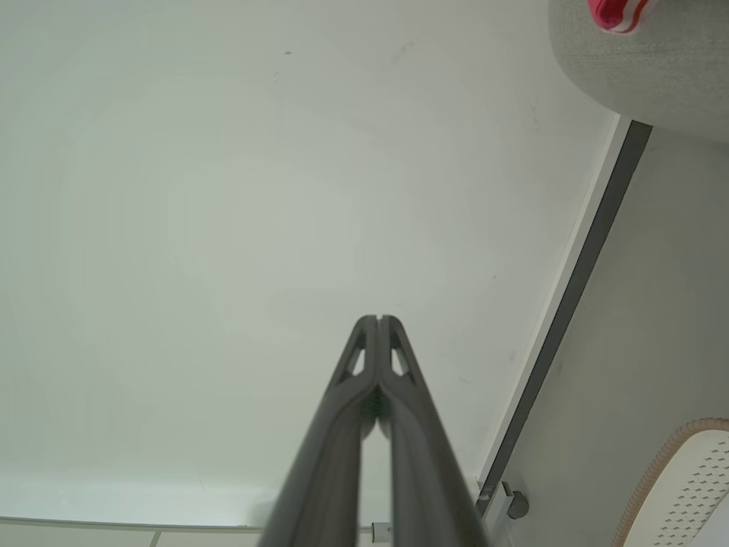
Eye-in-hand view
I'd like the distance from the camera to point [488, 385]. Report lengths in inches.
~32.0 in
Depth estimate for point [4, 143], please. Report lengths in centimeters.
~60.4 cm
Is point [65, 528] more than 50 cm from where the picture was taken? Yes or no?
yes
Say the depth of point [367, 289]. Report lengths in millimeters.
~712 mm
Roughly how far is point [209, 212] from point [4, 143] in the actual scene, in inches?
~12.9 in
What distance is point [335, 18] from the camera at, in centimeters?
~53.3 cm
